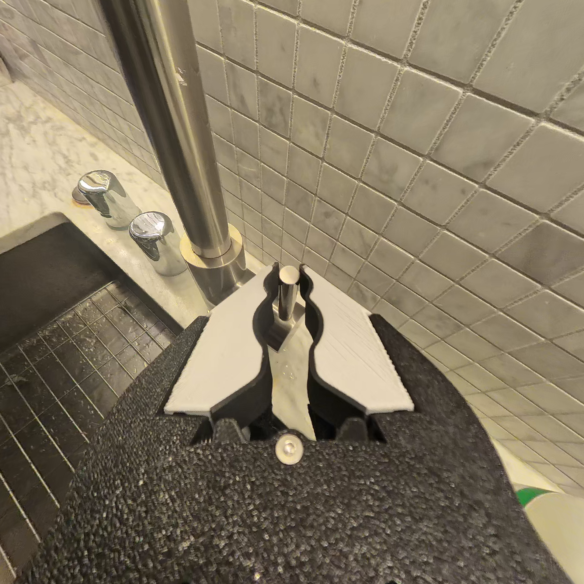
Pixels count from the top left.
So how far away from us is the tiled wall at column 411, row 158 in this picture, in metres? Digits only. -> 0.123
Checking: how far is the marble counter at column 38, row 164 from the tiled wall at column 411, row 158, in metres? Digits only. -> 0.519
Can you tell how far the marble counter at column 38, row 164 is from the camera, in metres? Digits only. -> 0.368
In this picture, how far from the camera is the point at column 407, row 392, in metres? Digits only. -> 0.068
